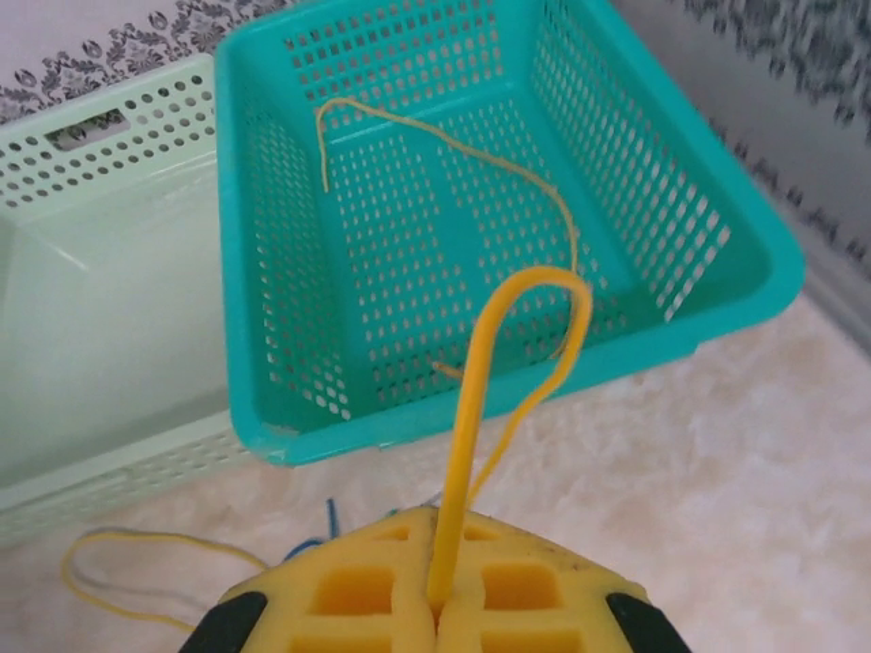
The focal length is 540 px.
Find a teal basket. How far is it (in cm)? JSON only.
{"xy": [358, 285], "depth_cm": 39.3}
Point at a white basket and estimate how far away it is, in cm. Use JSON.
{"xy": [113, 380], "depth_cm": 39.2}
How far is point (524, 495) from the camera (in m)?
0.302
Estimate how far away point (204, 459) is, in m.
0.316
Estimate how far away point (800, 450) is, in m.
0.287
